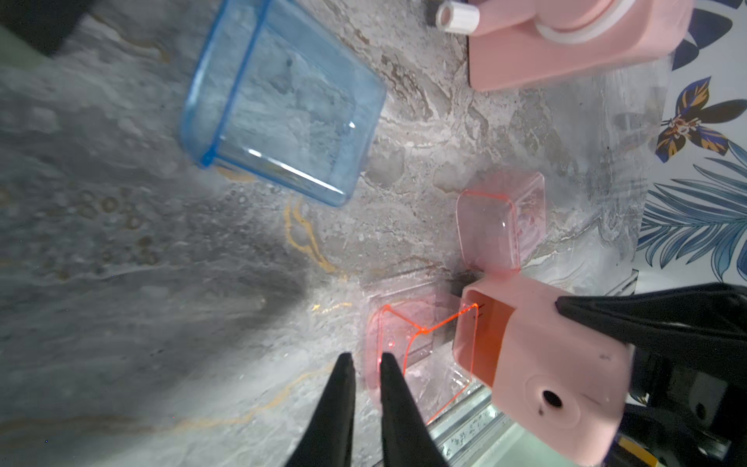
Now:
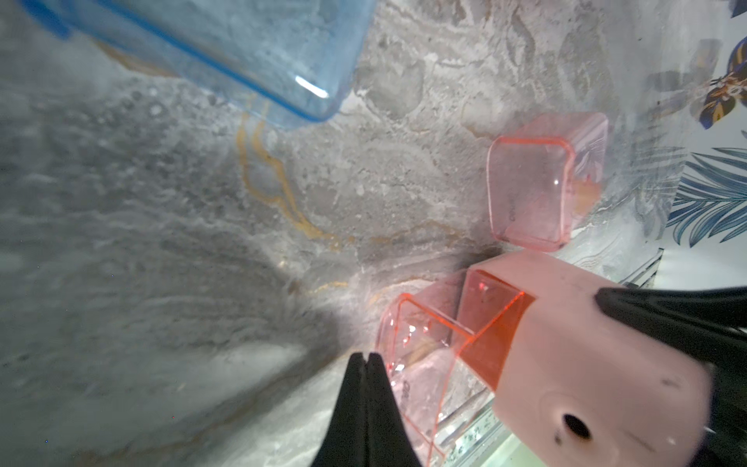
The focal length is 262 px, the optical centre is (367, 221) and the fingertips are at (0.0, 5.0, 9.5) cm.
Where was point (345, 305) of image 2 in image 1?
[351, 320]
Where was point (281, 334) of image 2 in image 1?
[306, 341]
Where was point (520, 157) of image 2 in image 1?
[479, 206]
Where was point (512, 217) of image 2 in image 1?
[477, 250]
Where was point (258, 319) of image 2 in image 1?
[292, 329]
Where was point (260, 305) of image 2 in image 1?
[293, 319]
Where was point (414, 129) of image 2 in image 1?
[399, 193]
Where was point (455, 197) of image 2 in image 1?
[432, 237]
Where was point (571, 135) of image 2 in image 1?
[512, 192]
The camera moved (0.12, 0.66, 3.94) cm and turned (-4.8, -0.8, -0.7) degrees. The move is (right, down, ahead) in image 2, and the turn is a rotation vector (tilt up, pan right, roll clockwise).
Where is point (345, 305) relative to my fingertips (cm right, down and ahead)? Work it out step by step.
Match in image 1: (351, 320)
Lens distortion: small, but non-square pixels can throw off triangulation
Depth ~ 9.8 cm
Right of the camera ~ -0.8 cm
Down from the camera ~ 3.0 cm
From the fingertips = (right, down, depth) - fingertips = (-0.8, 3.0, 9.8) - (0.0, 5.0, 9.5) = (-0.8, -2.0, 0.3) cm
Between the fingers? maybe
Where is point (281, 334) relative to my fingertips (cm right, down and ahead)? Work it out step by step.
Match in image 1: (306, 341)
Lens distortion: small
Without the rotation = (306, 341) rotated by (4.8, 0.8, 0.7) degrees = (311, 314)
Parallax in x = 311 - 281 = 30 px
Pixels from centre = 311 - 367 = -56 px
Depth = (focal length * move right - pixels from centre * move ahead) / parallax = (262 * 0.12 - (-56) * 3.94) / 30 = (31.44 - (-220.64)) / 30 = 252.08 / 30 = 8.4 cm
Right of the camera ~ -2.8 cm
Down from the camera ~ 3.4 cm
From the fingertips = (right, down, depth) - fingertips = (-2.8, 3.4, 8.4) - (0.0, 5.0, 9.5) = (-2.8, -1.6, -1.1) cm
Between the fingers? no
